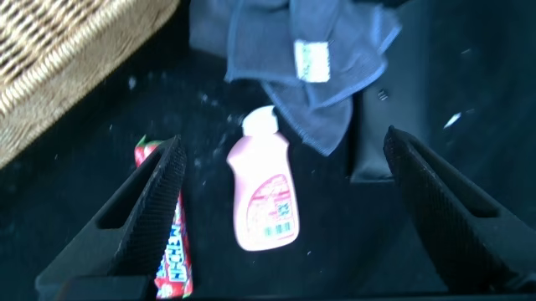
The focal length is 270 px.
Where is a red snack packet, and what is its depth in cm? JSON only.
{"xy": [173, 283], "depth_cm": 21.6}
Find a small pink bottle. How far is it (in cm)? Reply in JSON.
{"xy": [266, 221], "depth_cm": 21.8}
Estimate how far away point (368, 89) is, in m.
0.235
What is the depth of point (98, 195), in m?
0.213
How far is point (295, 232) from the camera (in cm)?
22.7
